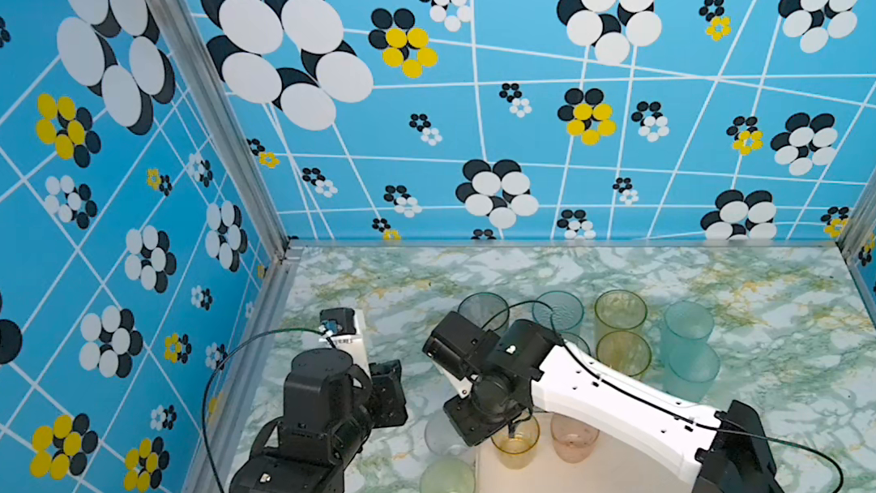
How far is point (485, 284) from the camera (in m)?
1.165
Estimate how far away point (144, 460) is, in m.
0.861
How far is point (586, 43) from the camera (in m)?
0.951
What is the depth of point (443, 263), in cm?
120.4
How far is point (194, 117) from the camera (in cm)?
97.7
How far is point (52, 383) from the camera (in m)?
0.682
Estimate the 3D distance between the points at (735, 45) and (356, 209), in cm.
75.9
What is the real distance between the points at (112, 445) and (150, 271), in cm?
24.9
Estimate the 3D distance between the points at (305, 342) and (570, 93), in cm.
64.5
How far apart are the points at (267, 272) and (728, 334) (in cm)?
93.2
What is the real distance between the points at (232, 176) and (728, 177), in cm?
92.8
